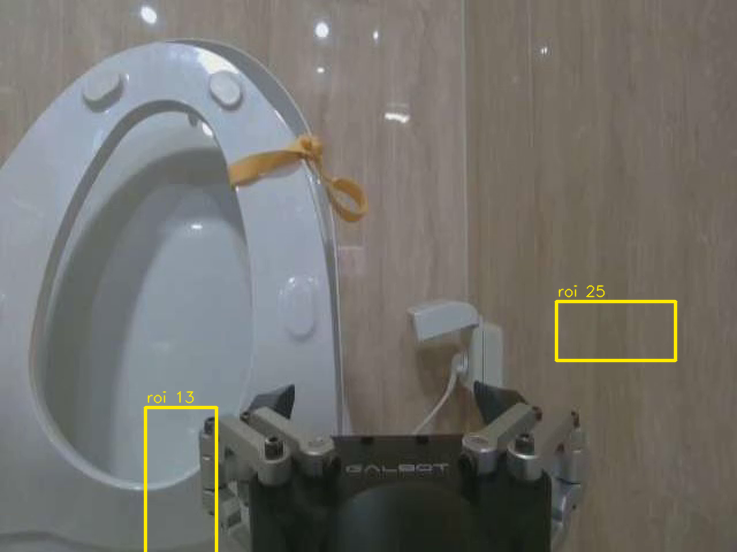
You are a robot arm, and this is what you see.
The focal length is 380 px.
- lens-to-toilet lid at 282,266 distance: 38.2 centimetres
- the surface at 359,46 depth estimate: 74.3 centimetres
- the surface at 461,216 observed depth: 74.3 centimetres
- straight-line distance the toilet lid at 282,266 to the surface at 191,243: 16.1 centimetres
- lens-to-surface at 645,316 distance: 36.2 centimetres
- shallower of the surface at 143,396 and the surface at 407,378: the surface at 143,396
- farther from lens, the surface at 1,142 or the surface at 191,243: the surface at 1,142
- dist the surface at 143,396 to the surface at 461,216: 57.7 centimetres
